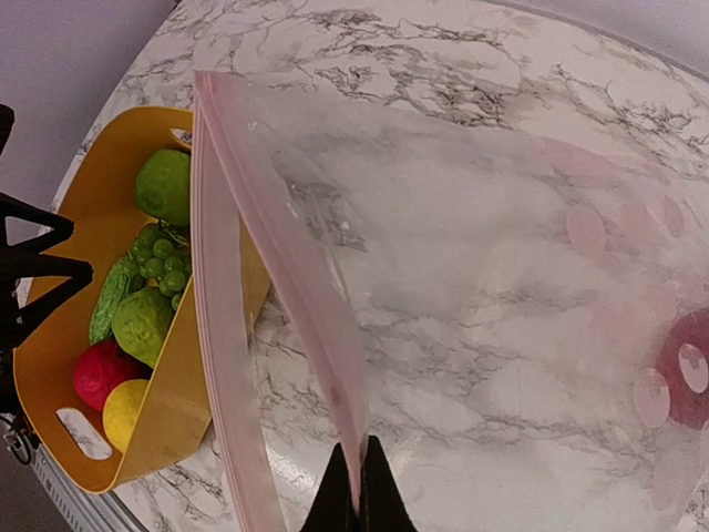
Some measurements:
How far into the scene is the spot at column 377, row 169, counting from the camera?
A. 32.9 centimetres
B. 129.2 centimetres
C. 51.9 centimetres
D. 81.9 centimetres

A

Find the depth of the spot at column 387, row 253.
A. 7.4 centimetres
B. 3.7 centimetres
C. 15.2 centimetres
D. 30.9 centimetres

D

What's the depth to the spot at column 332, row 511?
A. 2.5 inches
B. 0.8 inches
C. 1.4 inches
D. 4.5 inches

A

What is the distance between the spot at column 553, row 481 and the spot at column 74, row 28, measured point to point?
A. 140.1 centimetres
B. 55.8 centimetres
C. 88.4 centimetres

C

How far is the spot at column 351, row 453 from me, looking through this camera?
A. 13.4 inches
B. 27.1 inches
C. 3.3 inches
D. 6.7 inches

C

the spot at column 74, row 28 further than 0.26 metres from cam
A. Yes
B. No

A

